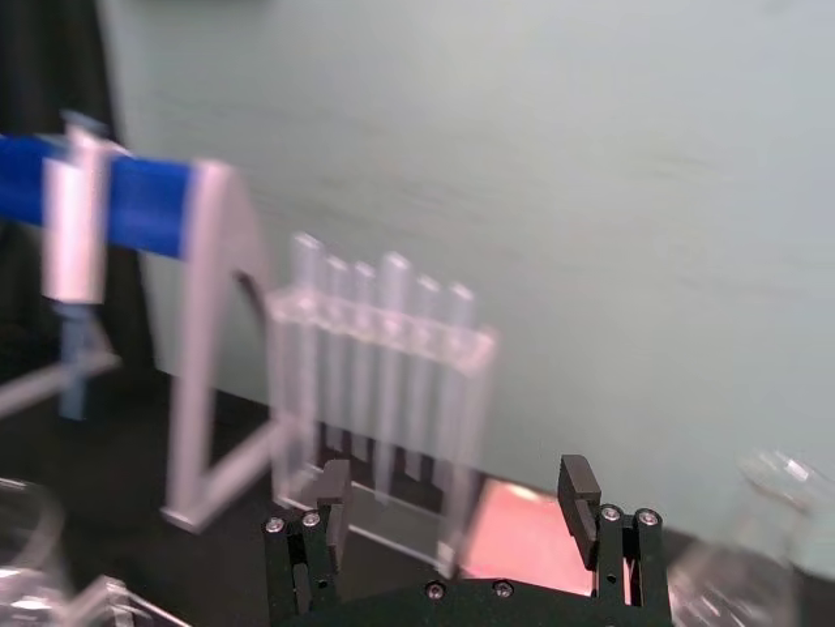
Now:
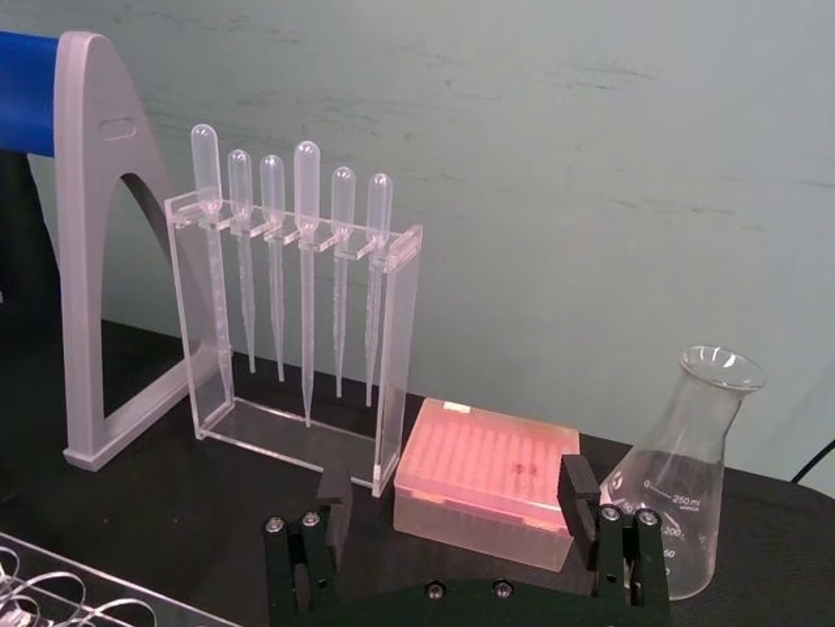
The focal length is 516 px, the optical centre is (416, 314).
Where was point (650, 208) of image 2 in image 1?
[719, 291]
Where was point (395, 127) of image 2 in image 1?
[467, 209]
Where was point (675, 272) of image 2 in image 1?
[746, 354]
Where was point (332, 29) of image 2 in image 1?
[412, 122]
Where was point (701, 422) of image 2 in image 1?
[766, 534]
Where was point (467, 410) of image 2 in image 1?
[533, 498]
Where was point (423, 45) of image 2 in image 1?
[495, 137]
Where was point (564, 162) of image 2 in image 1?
[630, 245]
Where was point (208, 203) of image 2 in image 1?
[304, 300]
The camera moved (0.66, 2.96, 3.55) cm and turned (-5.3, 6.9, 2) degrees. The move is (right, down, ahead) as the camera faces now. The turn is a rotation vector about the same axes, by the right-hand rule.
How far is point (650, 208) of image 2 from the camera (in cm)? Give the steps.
Same point in image 1: (719, 291)
Lens distortion: small
Without the rotation = (719, 291) rotated by (5.3, -6.9, -2) degrees = (641, 237)
Disparity in y = 237 - 208 = 29 px
Pixels from centre = 237 - 314 = -77 px
Depth = (focal length * move down - pixels from centre * move ahead) / disparity = (516 * 2.96 - (-77) * 3.55) / 29 = (1527.36 - (-273.35)) / 29 = 1800.71 / 29 = 62.1 cm
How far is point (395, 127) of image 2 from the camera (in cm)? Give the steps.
Same point in image 1: (467, 209)
Lens distortion: small
Without the rotation = (467, 209) rotated by (5.3, -6.9, -2) degrees = (401, 158)
Disparity in y = 158 - 127 = 31 px
Pixels from centre = 158 - 314 = -156 px
Depth = (focal length * move down - pixels from centre * move ahead) / disparity = (516 * 2.96 - (-156) * 3.55) / 31 = (1527.36 - (-553.8)) / 31 = 2081.16 / 31 = 67.1 cm
